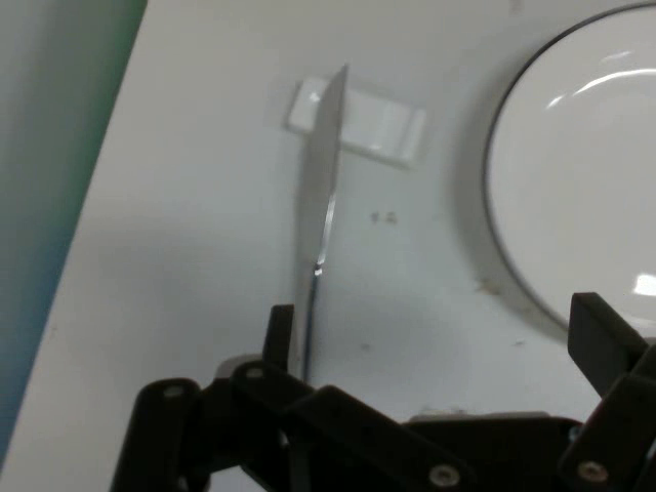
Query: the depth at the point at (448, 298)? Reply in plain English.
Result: Approximately 33.8cm.
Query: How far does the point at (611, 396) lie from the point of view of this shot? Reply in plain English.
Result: Around 11.0cm.
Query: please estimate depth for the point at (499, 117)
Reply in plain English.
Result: Estimated at 31.2cm.
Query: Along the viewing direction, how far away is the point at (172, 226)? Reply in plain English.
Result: Roughly 36.5cm.
